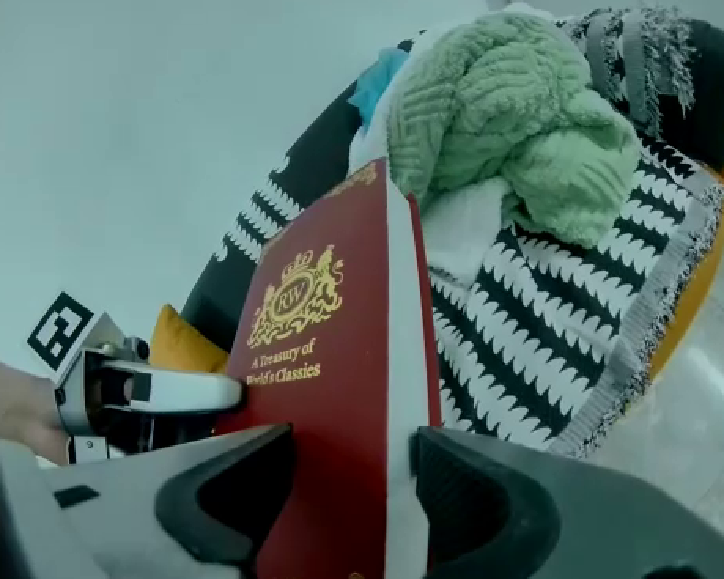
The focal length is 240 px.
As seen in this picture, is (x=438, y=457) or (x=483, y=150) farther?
(x=483, y=150)

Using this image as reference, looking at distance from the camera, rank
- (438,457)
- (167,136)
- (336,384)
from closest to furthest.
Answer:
(438,457) < (336,384) < (167,136)

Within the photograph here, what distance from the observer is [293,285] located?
12.9 centimetres

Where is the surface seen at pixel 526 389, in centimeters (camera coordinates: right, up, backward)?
(17.8, -10.6, -21.5)

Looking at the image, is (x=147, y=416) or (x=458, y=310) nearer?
(x=147, y=416)

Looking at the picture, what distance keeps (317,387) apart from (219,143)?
0.618 metres

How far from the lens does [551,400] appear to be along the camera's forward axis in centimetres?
19.5

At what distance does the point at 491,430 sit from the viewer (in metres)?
0.217

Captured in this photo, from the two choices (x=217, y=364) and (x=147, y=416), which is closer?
(x=147, y=416)

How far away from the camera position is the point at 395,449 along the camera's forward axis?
76 mm

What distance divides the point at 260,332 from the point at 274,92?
594mm

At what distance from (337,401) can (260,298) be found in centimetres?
8.3

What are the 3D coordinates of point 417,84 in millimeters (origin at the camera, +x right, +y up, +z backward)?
(63, 230, -219)

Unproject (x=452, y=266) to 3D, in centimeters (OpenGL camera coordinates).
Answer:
(13.0, 3.3, -33.0)

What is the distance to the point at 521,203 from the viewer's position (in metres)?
0.282

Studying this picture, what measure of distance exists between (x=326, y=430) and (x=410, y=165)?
30.0 cm

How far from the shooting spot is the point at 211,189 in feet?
1.665

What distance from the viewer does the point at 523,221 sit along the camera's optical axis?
0.285 m

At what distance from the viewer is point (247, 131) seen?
47.3 cm

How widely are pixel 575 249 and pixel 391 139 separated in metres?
0.273

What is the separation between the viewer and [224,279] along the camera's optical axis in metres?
0.562

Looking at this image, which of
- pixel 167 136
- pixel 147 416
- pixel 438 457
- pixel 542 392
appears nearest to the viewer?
pixel 438 457

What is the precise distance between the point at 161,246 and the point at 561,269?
82.7cm
